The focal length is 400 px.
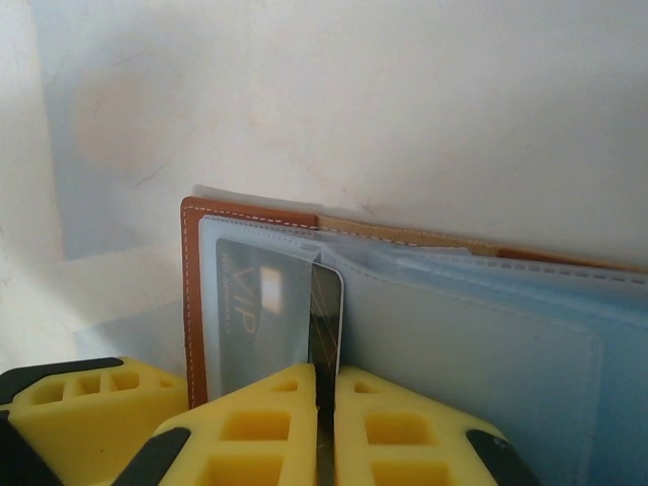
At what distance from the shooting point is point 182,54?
128mm

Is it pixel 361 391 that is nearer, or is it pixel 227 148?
pixel 361 391

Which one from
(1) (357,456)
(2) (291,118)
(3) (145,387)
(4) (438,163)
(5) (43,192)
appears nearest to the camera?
(1) (357,456)

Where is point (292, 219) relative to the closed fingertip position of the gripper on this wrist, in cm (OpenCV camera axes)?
(-0.9, -4.0, 1.3)

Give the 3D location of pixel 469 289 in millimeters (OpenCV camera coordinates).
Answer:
(26, 8, 71)

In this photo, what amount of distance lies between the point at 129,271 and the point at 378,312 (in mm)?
141

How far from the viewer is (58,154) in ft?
0.716

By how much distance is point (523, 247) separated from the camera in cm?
7.1

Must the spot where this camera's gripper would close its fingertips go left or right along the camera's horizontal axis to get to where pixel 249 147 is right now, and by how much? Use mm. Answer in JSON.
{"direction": "left", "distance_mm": 22}

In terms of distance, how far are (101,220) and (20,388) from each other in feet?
0.274

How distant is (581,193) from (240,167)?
0.087 meters

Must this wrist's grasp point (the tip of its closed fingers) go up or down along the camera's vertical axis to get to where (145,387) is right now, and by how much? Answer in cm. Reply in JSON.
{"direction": "down", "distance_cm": 2.0}

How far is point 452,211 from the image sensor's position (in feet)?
0.258

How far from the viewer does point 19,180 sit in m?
0.280

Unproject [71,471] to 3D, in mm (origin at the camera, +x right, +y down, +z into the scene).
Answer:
(-87, 80, 137)

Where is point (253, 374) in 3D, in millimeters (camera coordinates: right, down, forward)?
(-21, 39, 119)

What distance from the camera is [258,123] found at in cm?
11.0

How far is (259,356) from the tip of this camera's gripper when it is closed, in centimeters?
2.9

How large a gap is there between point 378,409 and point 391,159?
0.165 ft

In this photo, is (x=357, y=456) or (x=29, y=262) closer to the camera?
(x=357, y=456)

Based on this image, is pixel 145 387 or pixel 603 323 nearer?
pixel 603 323

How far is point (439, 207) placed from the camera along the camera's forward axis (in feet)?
0.263

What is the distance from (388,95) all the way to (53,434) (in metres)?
0.148

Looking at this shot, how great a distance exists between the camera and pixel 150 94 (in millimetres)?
145

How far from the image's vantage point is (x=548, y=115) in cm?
6.5

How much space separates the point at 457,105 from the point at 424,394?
2.25 inches

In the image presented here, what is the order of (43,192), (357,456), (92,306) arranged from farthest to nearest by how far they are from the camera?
(43,192)
(92,306)
(357,456)
